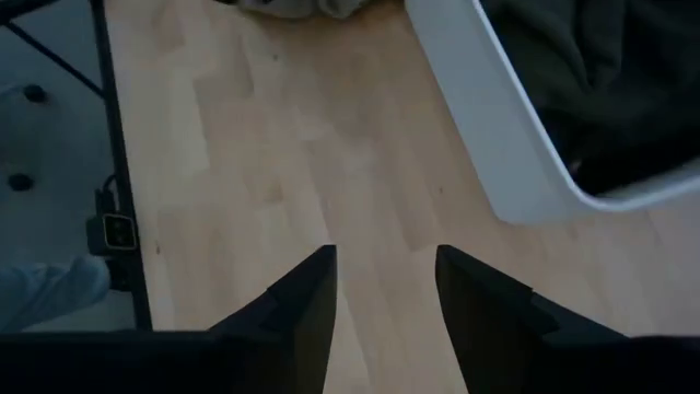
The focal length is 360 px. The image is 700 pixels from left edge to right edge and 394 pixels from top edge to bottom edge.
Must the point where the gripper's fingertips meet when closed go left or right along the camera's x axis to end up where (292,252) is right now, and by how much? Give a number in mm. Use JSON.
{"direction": "left", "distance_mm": 85}

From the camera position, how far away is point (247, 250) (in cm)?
44.2

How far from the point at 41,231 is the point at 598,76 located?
1.790m

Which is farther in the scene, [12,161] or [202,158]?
[12,161]

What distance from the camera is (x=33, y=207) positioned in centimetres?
138.5

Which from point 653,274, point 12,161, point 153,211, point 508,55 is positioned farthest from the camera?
point 12,161

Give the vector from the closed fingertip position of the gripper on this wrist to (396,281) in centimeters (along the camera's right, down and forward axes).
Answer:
(3.9, 7.6, 30.1)

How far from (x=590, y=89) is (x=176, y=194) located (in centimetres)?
46.3

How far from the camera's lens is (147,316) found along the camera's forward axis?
1.454 feet

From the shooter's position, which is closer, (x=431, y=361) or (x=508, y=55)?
(x=508, y=55)

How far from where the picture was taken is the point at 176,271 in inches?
17.71

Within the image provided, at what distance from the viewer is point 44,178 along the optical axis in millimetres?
1403

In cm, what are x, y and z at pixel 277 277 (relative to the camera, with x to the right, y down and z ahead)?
(-9.3, 9.4, 43.1)

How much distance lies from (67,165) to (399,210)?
1.553m

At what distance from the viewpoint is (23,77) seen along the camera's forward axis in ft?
4.966

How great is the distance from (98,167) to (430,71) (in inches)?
56.70

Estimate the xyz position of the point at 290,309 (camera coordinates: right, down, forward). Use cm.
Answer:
(-1.2, 2.0, 6.5)

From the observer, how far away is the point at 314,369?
7.6 centimetres

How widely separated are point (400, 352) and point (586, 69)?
1.049ft

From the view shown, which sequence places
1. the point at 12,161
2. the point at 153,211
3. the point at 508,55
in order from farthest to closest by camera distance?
the point at 12,161 → the point at 153,211 → the point at 508,55

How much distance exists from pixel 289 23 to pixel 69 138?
4.622 feet

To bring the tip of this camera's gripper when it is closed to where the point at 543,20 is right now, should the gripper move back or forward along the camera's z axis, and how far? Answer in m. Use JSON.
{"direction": "forward", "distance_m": 0.107}

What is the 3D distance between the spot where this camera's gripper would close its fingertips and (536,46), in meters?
0.194

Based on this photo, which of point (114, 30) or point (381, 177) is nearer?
point (381, 177)

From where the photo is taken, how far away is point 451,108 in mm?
430

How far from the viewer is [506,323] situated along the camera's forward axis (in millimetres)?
66

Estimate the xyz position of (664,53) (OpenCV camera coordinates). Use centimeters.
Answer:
(21.2, -10.0, 24.1)
